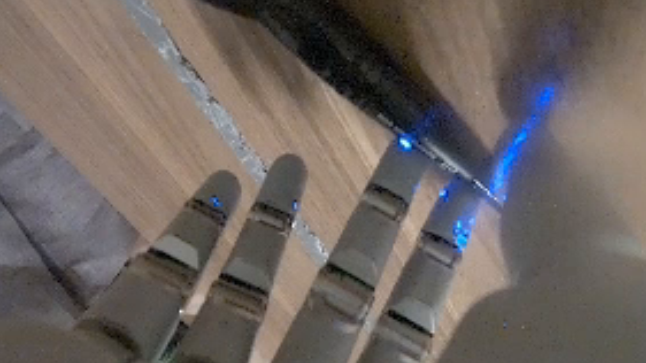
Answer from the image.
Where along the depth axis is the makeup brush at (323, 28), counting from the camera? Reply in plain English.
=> The makeup brush at (323, 28) is at a depth of 0.153 m.
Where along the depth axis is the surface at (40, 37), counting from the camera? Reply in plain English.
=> The surface at (40, 37) is at a depth of 0.289 m.
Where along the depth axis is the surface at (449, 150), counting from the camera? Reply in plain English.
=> The surface at (449, 150) is at a depth of 0.159 m.
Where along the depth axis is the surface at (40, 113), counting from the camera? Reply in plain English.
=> The surface at (40, 113) is at a depth of 0.385 m.
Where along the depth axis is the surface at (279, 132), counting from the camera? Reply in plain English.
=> The surface at (279, 132) is at a depth of 0.221 m.
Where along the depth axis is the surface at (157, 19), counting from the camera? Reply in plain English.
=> The surface at (157, 19) is at a depth of 0.212 m.
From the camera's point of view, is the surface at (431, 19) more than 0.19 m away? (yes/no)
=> No.
